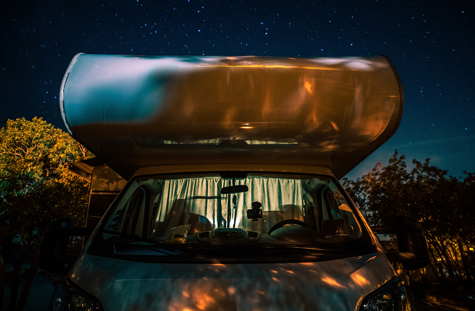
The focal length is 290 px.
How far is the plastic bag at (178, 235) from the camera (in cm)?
263.5
